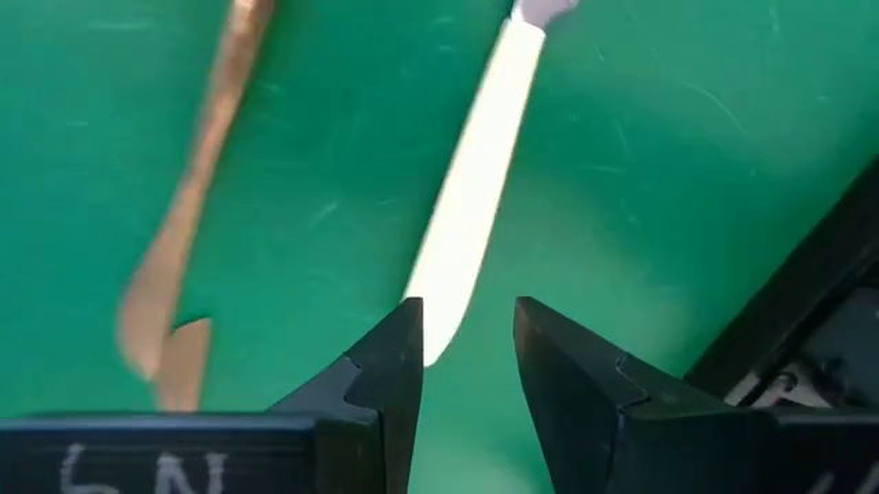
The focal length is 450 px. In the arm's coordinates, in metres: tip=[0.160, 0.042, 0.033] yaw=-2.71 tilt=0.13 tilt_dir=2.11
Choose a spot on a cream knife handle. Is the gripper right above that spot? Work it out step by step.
Cream knife handle: at (473, 206)
Spot straight below the gripper: (473, 261)
Offset right in the picture ~ 0.000 m
Offset up in the picture ~ 0.017 m
Picture right, in the arm's axes = (cos(yaw), sin(yaw)) = (cos(-2.71), sin(-2.71)) = (-0.908, -0.418)
Picture up, in the arm's axes = (-sin(yaw), cos(yaw)) = (0.418, -0.908)
Move = offset right * picture right + offset up * picture up = 0.000 * (-0.908, -0.418) + 0.017 * (0.418, -0.908) = (0.007, -0.015) m
Goal = tip + move = (0.160, 0.042) + (0.007, -0.015) = (0.167, 0.027) m
Length of the move = sqrt(0.007**2 + (-0.015)**2) = 0.017 m
Lined up (within 0.02 m)? 0.017 < 0.02, so yes
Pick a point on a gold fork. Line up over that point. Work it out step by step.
Gold fork: at (179, 261)
Spot straight below the gripper: (473, 261)
Offset right in the picture ~ -0.093 m
Offset up in the picture ~ -0.003 m
Picture right, in the arm's axes = (cos(yaw), sin(yaw)) = (cos(-2.71), sin(-2.71)) = (-0.908, -0.418)
Picture up, in the arm's axes = (-sin(yaw), cos(yaw)) = (0.418, -0.908)
Move = offset right * picture right + offset up * picture up = -0.093 * (-0.908, -0.418) + (-0.003) * (0.418, -0.908) = (0.083, 0.042) m
Goal = tip + move = (0.160, 0.042) + (0.083, 0.042) = (0.243, 0.084) m
Length of the move = sqrt(0.083**2 + 0.042**2) = 0.093 m
Lined up before moving (within 0.02 m)? 0.093 >= 0.02, so no
